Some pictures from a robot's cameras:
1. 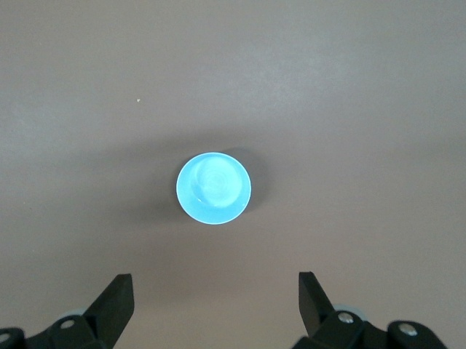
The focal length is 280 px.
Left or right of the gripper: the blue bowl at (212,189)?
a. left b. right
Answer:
a
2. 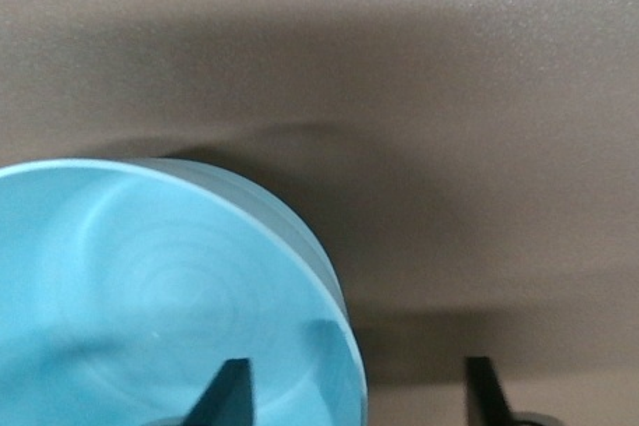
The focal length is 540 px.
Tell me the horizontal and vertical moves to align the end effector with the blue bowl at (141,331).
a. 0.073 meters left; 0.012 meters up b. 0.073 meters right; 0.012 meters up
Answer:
a
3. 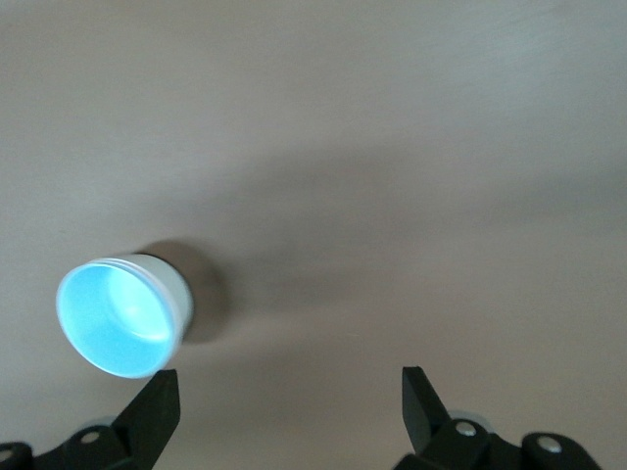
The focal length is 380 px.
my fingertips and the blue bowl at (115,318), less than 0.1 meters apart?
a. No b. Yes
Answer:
a
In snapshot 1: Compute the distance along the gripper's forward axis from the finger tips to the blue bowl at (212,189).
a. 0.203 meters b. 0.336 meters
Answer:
b
